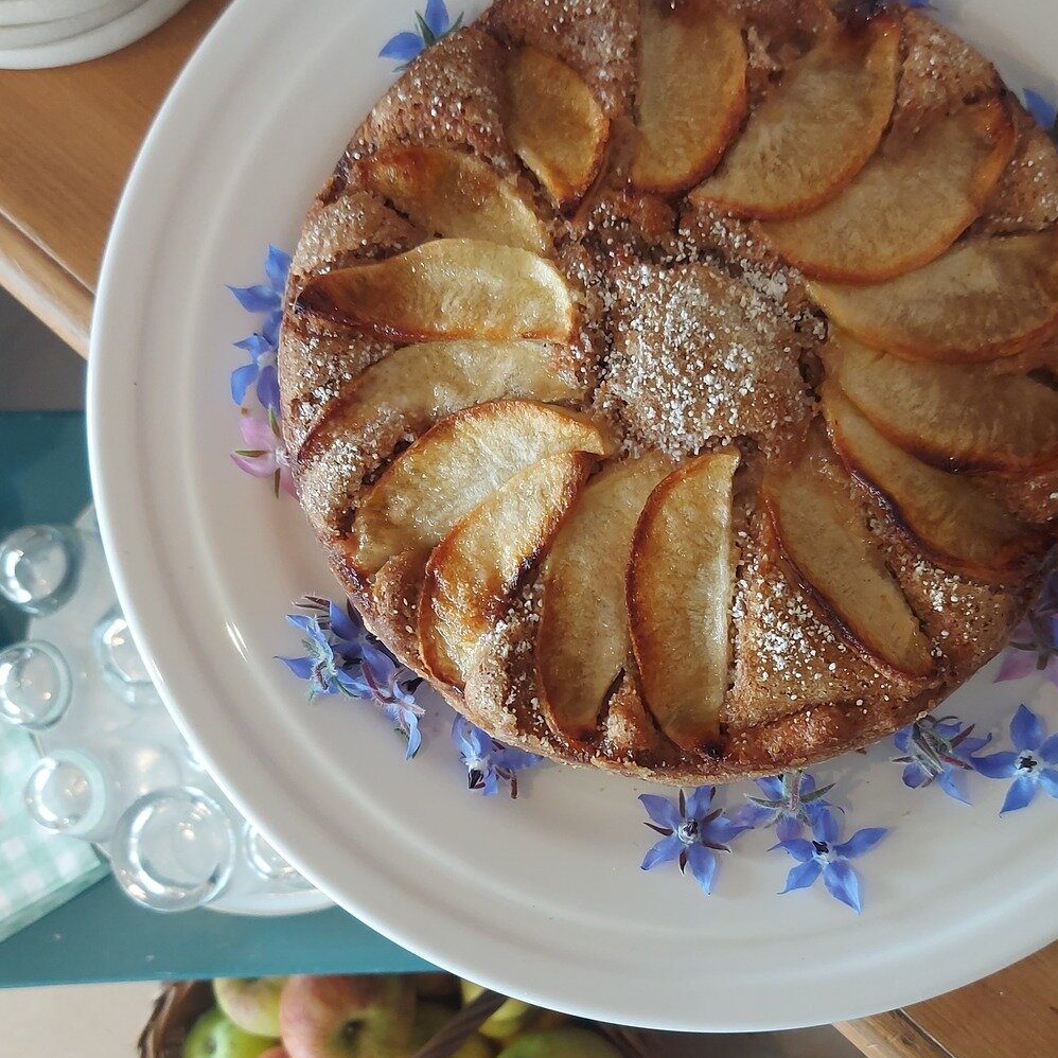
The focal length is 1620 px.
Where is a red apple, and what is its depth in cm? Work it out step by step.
Position in the image: (346, 1022)
Edge pixels: (280, 1026), (412, 1019)
Size in the image = sqrt((412 - 280)^2 + (1026 - 1019)^2) = 132 px
Physical size: about 6.0 cm
Depth = focal length * physical size / size in the image = 1620 * 6.0 / 132 = 73.6 cm
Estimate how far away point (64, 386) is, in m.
0.773
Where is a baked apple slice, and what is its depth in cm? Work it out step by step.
Position in the image: (685, 598)
Edge pixels: (680, 745), (689, 461)
Size in the image = sqrt((689 - 680)^2 + (745 - 461)^2) = 284 px
Physical size: about 9.0 cm
Depth = focal length * physical size / size in the image = 1620 * 9.0 / 284 = 51.3 cm
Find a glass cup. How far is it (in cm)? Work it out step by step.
Position in the image: (174, 849)
Edge pixels: (118, 881), (229, 817)
Size in the image = sqrt((229 - 118)^2 + (881 - 817)^2) = 128 px
Physical size: about 5.5 cm
Depth = focal length * physical size / size in the image = 1620 * 5.5 / 128 = 69.6 cm
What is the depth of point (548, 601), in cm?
51.2
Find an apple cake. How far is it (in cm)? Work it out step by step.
Position in the image: (695, 364)
Edge pixels: (341, 578), (1051, 150)
Size in the image = sqrt((1051 - 341)^2 + (578 - 150)^2) = 829 px
Physical size: about 26.5 cm
Depth = focal length * physical size / size in the image = 1620 * 26.5 / 829 = 51.8 cm
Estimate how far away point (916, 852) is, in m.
0.555
